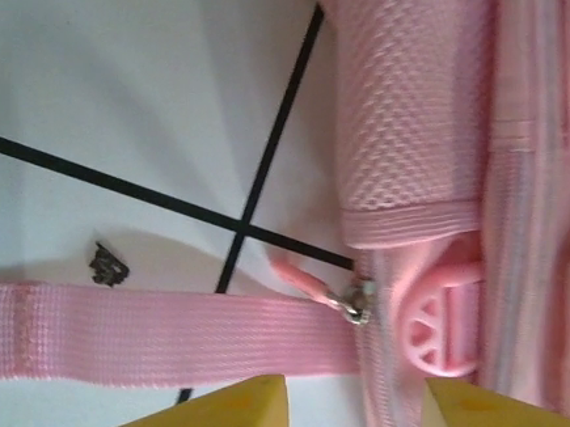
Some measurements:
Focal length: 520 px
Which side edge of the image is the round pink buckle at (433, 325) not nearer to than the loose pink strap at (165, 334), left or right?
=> left
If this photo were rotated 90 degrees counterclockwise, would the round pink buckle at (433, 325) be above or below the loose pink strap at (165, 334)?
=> above
